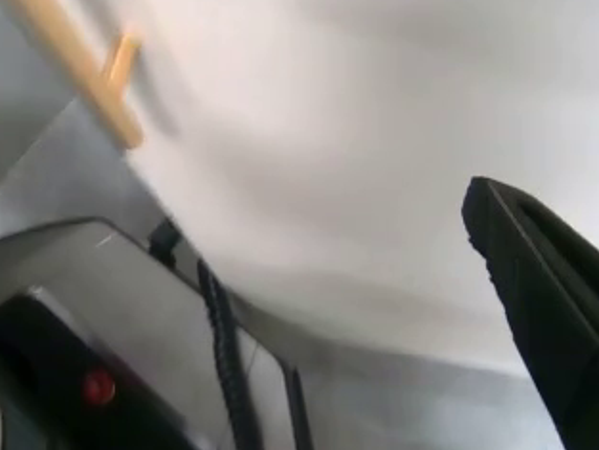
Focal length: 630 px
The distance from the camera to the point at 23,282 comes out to 69 cm.
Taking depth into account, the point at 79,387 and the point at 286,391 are 25 cm apart.
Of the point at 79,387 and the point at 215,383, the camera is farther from the point at 215,383.
